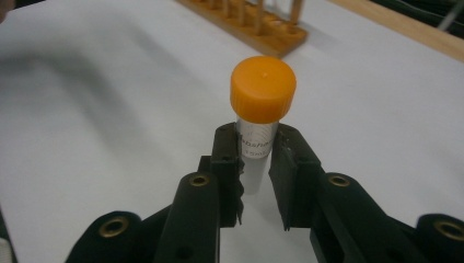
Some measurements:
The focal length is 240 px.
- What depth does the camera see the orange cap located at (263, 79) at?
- 6 cm
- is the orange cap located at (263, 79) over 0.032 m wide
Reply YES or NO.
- NO
